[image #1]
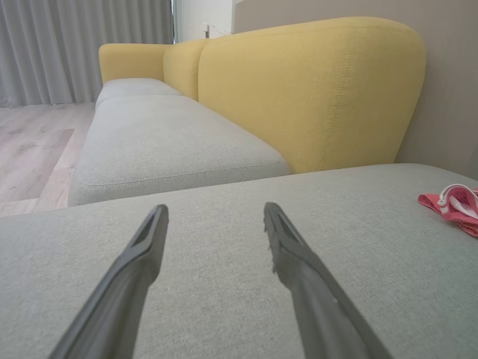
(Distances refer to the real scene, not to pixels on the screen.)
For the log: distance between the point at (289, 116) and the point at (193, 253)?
581 millimetres
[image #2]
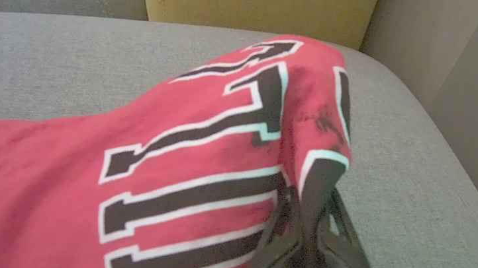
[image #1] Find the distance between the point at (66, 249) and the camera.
254 millimetres
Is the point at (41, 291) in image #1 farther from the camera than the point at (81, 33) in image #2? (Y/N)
N
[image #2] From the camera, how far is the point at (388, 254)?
177 millimetres
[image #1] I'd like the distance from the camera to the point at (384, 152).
733 millimetres
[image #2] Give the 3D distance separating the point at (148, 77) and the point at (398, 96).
239 millimetres
